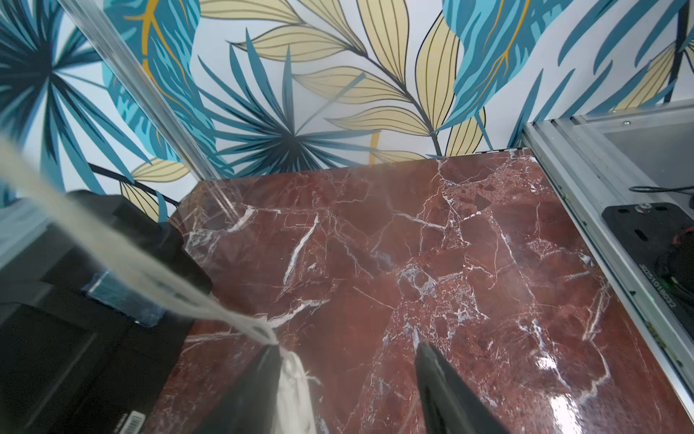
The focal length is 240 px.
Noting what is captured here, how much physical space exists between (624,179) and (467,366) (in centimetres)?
33.9

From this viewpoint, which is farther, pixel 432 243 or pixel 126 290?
pixel 432 243

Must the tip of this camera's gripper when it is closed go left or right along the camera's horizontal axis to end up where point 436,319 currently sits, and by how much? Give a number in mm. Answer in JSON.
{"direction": "right", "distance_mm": 101}

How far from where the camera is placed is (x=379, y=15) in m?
0.377

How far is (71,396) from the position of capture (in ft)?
0.657

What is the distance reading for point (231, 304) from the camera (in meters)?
0.345

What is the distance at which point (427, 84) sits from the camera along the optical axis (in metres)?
0.438

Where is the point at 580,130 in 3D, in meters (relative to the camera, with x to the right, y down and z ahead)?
(0.405, -0.139, 0.420)

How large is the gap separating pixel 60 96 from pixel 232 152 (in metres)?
0.277

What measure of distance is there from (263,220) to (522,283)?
0.402m

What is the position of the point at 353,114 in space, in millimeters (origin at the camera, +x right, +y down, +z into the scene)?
(14, -193, 493)

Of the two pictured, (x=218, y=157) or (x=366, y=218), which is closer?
(x=366, y=218)

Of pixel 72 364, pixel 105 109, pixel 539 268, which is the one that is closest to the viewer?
pixel 72 364

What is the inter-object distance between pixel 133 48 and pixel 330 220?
48.4 centimetres

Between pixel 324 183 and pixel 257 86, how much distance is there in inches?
8.61

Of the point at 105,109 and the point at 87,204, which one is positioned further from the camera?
the point at 105,109

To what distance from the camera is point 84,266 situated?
219mm

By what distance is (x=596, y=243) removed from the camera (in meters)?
0.298

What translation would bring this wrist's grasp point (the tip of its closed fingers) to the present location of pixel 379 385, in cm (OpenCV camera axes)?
(3.3, 10.9, 14.9)

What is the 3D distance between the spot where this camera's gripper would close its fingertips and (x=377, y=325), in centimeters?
20.3

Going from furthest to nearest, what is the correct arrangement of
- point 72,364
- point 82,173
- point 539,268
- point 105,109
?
point 105,109 > point 82,173 > point 539,268 > point 72,364

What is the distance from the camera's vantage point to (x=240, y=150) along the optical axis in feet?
1.949

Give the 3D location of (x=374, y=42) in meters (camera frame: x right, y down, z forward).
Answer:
(0.046, -0.269, 0.401)

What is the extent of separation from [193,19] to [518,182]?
0.590 m

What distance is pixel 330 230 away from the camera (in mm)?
397

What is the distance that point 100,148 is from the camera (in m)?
0.438

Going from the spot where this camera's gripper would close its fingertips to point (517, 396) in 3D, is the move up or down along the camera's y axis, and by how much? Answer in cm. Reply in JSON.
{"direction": "down", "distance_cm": 10.0}
